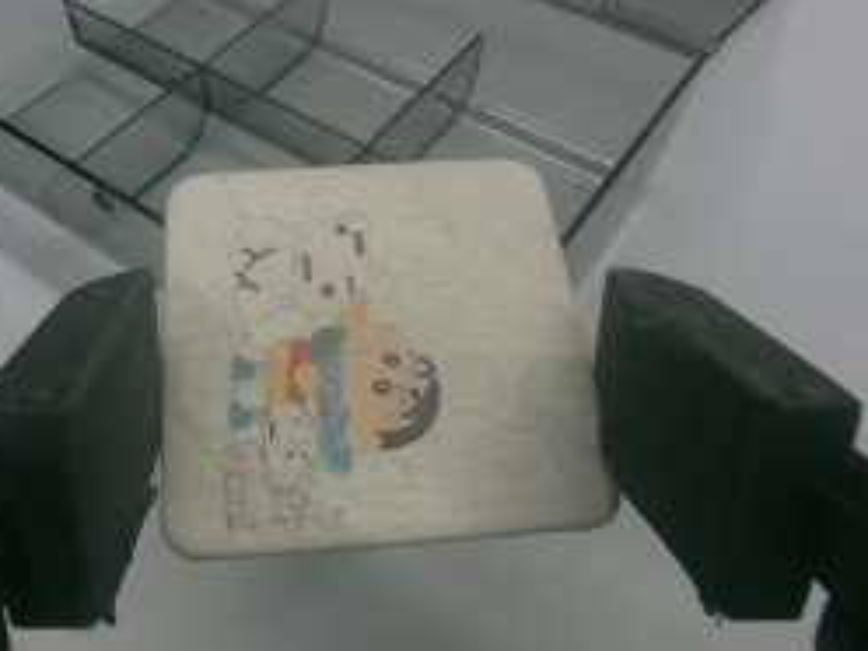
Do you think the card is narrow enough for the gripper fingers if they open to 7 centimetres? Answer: Yes
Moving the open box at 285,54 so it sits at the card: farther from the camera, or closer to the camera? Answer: Closer
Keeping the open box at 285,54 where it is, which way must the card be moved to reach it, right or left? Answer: Left
